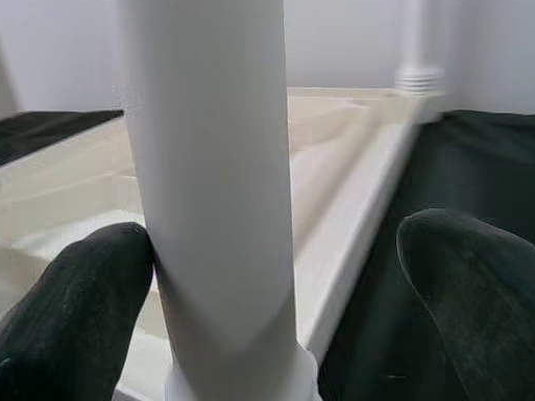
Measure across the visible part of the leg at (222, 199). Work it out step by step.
Actual size ≈ 3.1 cm
Edge pixels: (143, 207), (289, 193)
Size in pixels = √((289 - 143)² + (207 - 193)²) = 147 px
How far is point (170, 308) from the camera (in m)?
0.093
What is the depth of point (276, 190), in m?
0.085
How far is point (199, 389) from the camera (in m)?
0.092
